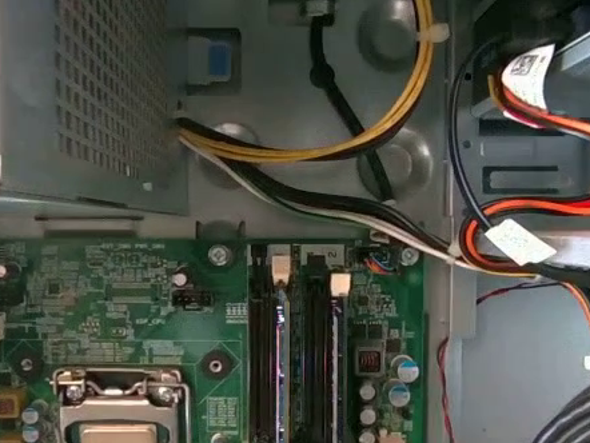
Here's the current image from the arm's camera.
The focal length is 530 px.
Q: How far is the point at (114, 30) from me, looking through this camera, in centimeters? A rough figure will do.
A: 11
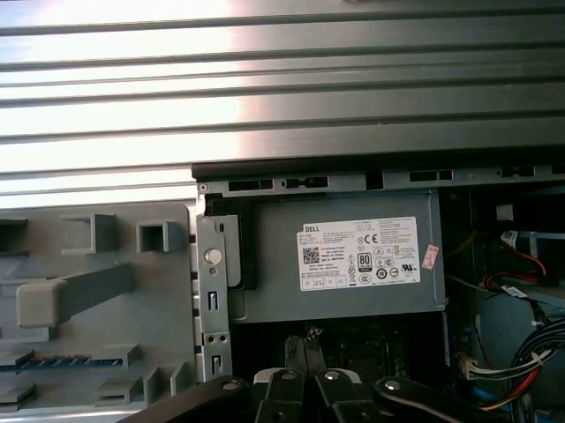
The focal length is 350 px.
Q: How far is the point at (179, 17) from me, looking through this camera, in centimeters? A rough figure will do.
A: 39
